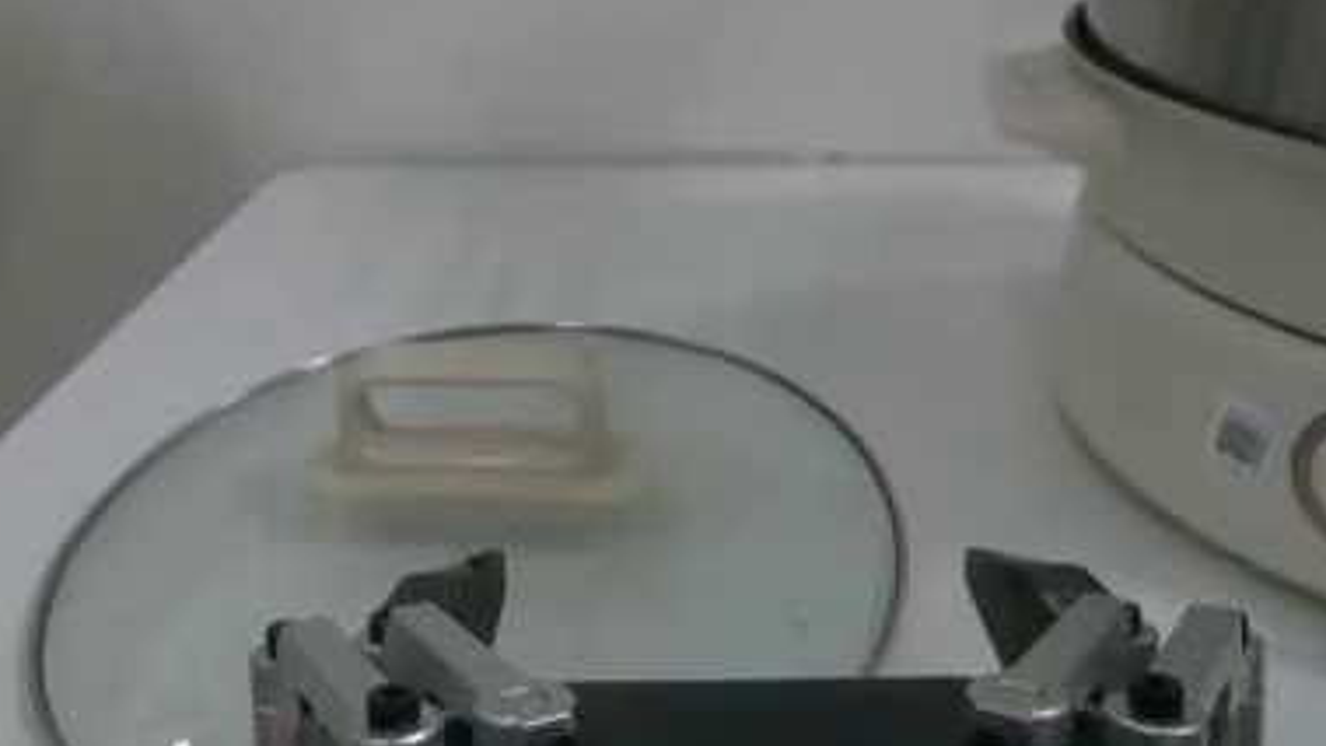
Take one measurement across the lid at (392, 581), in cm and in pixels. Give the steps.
Physical size ≈ 28.7 cm
Edges: (34, 698), (852, 431)
Apparent size = √((852 - 34)² + (698 - 431)²) = 860 px
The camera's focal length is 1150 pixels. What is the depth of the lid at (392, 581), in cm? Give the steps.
Distance from the camera = focal length × physical size / apparent size = 1150 × 28.7 / 860 = 38.4 cm
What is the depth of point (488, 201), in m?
0.68
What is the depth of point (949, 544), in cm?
38.9
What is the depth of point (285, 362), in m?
0.51
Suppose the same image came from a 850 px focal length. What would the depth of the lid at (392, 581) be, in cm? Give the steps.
Distance from the camera = focal length × physical size / apparent size = 850 × 28.7 / 860 = 28.4 cm
